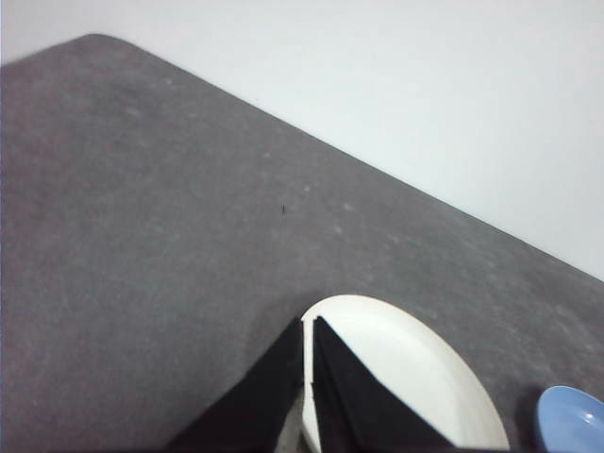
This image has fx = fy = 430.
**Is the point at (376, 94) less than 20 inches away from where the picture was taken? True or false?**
False

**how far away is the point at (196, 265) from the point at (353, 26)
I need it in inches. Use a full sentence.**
The Euclidean distance from the point at (353, 26) to the point at (196, 265) measures 18.3 inches.

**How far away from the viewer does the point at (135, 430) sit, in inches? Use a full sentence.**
The camera is separated from the point at (135, 430) by 9.8 inches.

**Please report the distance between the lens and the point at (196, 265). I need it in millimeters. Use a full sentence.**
In camera coordinates, the point at (196, 265) has a depth of 373 millimeters.

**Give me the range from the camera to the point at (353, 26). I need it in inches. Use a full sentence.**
The point at (353, 26) appears at a camera distance of 25.5 inches.

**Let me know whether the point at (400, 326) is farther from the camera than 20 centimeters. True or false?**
True

